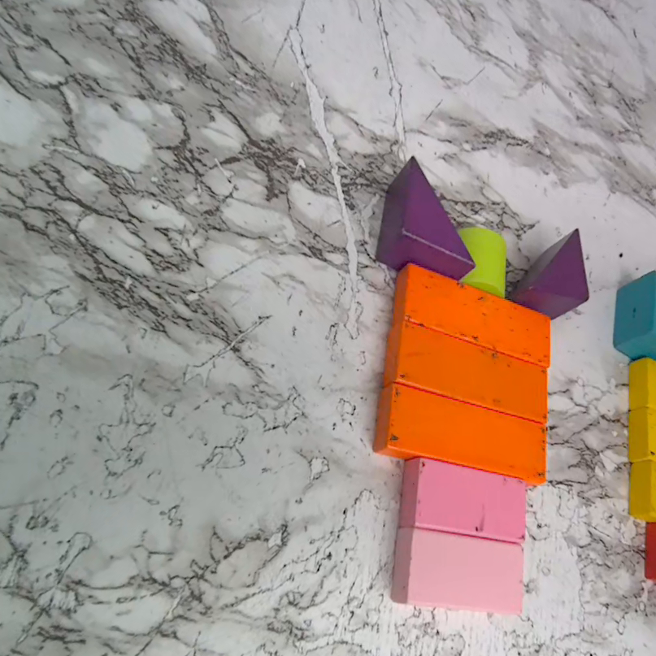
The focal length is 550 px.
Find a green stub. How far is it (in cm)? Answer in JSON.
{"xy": [488, 248], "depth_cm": 28.3}
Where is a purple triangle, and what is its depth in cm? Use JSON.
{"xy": [417, 238], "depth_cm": 25.1}
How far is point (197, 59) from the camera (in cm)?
25.1
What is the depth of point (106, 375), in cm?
20.5
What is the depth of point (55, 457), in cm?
19.2
